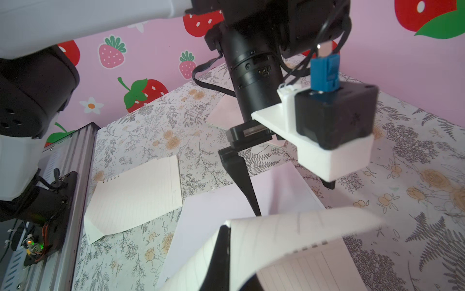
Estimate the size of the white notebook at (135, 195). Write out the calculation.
Real size ~ 23.0 cm
Edges: (84, 217), (179, 178)
Size in pixels = sqrt((179 - 84)**2 + (217 - 178)**2) = 103 px
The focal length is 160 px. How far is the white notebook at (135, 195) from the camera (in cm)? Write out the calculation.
Depth = focal length * real size / size in pixels = 160 * 23.0 / 103 = 35.7 cm
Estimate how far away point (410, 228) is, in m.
0.219
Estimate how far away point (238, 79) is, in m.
0.177
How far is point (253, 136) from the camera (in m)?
0.184
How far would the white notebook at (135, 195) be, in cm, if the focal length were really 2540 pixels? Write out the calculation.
Depth = focal length * real size / size in pixels = 2540 * 23.0 / 103 = 567.2 cm
